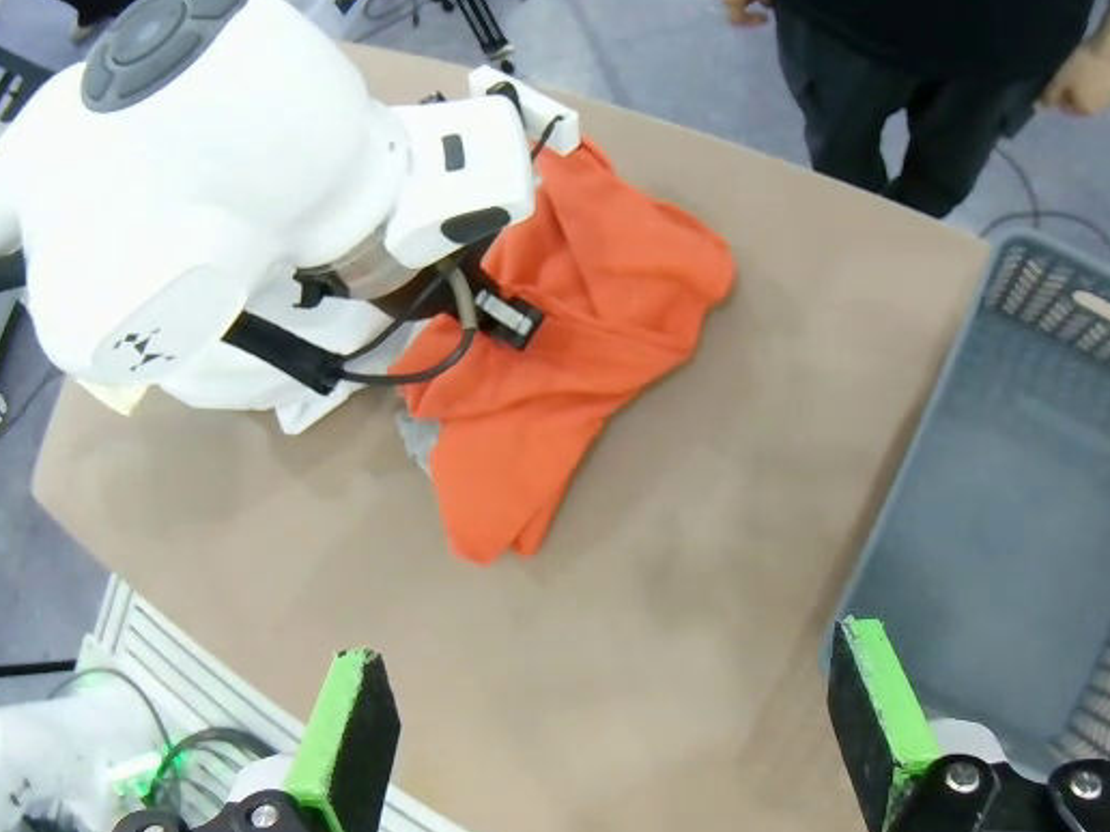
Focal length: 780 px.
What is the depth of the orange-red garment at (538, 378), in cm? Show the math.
True size ≈ 27.9 cm
Edges: (446, 531), (649, 197)
Apparent size = sqrt((649 - 446)^2 + (531 - 197)^2) = 391 px
Distance = focal length * true size / apparent size = 780 * 27.9 / 391 = 55.7 cm
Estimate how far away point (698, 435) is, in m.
0.58
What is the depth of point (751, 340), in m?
0.58
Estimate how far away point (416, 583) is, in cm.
60.3
